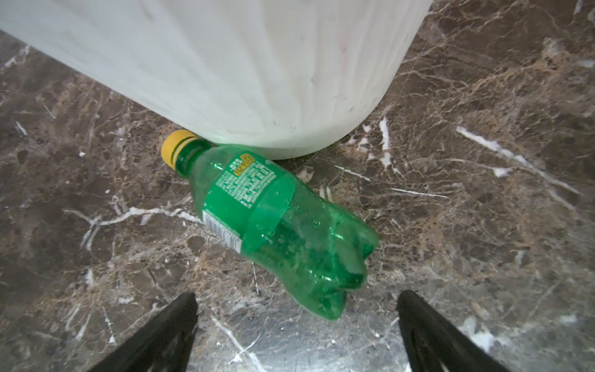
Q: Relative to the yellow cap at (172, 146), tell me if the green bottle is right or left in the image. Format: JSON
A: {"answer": "right"}
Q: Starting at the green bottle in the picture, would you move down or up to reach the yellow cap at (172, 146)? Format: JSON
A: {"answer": "up"}
